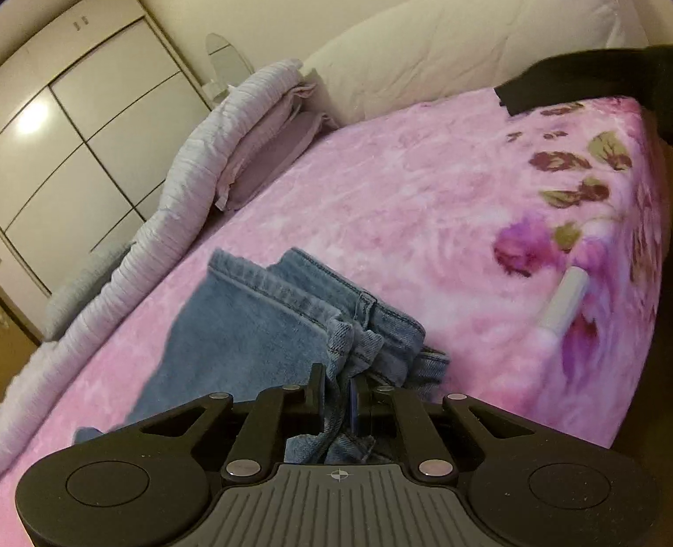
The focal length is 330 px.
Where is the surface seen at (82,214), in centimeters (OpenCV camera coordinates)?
(-165.3, -41.9, 165.1)

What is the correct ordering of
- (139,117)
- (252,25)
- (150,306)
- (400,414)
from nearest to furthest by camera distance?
(400,414) < (150,306) < (252,25) < (139,117)

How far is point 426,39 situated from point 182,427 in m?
0.75

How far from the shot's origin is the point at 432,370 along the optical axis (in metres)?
0.15

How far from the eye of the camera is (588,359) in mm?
171

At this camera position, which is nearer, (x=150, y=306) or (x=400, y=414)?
(x=400, y=414)

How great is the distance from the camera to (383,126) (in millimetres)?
686

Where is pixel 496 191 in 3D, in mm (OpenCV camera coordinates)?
(142, -75, 263)

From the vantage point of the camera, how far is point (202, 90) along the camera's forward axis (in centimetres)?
191.9

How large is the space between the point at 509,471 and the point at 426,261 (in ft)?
0.70

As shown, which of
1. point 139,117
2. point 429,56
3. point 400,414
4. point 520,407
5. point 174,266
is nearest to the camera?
point 400,414

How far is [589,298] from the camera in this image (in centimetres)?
16.2

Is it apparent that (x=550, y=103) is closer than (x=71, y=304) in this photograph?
Yes

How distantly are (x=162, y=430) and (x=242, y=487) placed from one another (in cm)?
3.1

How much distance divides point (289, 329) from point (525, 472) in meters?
0.13

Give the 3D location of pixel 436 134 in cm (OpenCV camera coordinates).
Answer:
(15.4, -21.9, 46.4)

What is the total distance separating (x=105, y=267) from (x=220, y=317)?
881 millimetres

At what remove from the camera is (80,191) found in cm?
161.6

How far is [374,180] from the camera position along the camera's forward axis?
459mm

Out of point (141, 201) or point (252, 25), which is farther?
point (141, 201)

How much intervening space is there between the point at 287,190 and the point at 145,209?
1.67 metres

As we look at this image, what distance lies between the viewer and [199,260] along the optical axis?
69.4 centimetres

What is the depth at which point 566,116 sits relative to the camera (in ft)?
0.94
